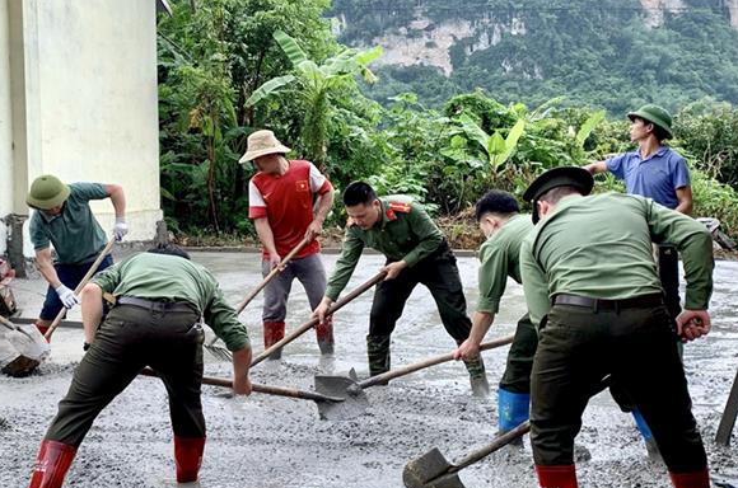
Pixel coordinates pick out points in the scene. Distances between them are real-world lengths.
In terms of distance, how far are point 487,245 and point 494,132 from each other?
45.3 feet

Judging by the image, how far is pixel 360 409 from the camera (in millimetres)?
6099

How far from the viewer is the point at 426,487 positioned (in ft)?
15.0

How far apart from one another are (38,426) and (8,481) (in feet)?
2.89

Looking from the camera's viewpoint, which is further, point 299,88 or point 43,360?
point 299,88

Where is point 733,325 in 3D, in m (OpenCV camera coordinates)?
(3.35, 0.74, 9.36)

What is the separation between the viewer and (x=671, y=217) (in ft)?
13.7

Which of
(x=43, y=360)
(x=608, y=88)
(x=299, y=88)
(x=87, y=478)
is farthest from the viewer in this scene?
(x=608, y=88)

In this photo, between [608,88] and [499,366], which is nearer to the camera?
[499,366]

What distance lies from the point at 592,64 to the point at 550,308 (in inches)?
1777

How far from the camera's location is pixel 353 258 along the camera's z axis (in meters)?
6.67

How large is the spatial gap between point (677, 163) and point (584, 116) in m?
16.2

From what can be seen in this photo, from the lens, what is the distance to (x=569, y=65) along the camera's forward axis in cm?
4716

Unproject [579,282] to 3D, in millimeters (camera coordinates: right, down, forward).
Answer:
(803, 145, 3831)

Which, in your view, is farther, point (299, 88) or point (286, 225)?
point (299, 88)

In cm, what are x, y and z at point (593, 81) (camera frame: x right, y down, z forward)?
(1028, -746, 4528)

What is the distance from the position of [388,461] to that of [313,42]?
13.6 meters

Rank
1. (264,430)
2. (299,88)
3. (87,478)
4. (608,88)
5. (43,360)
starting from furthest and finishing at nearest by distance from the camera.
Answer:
(608,88), (299,88), (43,360), (264,430), (87,478)

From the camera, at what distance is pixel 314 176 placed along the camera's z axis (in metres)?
7.68

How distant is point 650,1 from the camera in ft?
189

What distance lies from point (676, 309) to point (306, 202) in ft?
9.92

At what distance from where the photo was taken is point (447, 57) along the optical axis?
49.8 meters

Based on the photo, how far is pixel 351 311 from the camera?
10.2 metres
